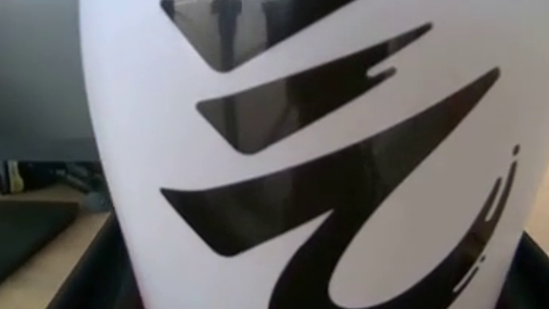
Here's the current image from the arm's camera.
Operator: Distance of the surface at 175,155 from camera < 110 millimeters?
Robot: Yes.
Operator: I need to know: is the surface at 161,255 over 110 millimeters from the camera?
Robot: No.
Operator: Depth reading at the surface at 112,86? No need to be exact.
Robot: About 64 millimeters from the camera.
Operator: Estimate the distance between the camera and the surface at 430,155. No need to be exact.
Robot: That's 61 millimeters.
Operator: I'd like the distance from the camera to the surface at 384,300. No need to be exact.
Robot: About 68 millimeters.
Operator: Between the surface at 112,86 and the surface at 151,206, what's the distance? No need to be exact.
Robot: About 16 millimeters, straight-line.
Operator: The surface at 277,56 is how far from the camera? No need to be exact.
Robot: It's roughly 55 millimeters from the lens.
